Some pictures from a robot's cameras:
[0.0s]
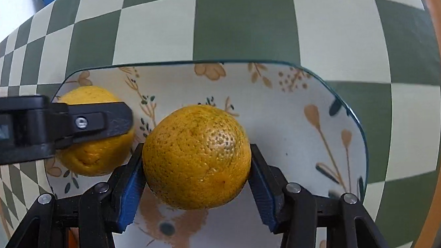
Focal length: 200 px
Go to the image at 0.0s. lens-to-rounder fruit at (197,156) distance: 8.3 cm
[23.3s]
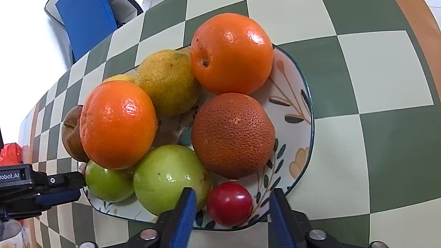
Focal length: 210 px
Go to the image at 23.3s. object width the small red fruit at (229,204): 2.9 cm
